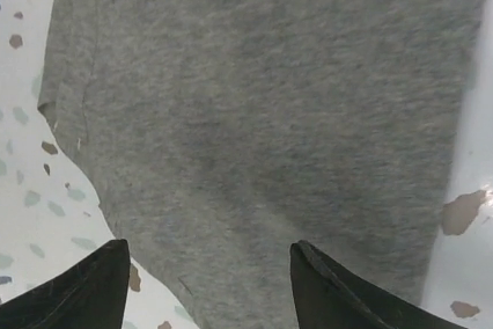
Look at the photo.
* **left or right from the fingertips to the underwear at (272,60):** Right
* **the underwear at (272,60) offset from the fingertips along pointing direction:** 7.0 cm
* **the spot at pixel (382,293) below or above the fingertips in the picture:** Below
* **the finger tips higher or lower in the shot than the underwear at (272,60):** Lower
